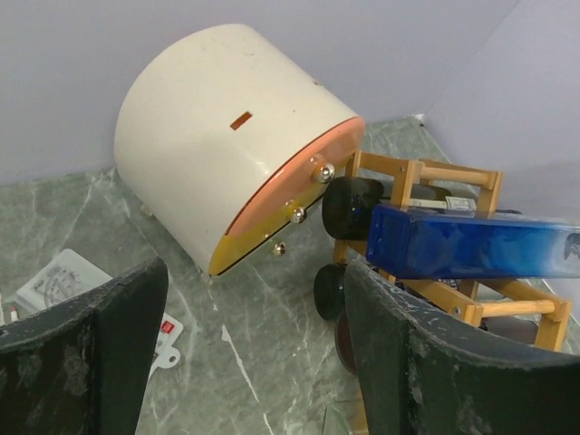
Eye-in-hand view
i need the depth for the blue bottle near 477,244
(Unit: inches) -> 14.6 inches.
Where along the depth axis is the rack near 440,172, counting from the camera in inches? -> 16.7 inches.
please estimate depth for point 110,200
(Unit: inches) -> 20.4 inches.
